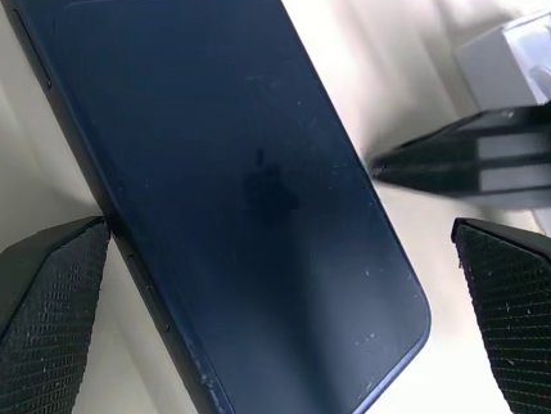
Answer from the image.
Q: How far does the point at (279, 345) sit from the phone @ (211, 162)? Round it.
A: Somewhere around 4 cm.
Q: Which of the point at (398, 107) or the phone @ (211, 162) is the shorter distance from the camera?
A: The phone @ (211, 162) is closest.
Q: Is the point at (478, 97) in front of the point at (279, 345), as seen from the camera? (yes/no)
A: no
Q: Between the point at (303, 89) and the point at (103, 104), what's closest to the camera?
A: That would be the point at (103, 104).
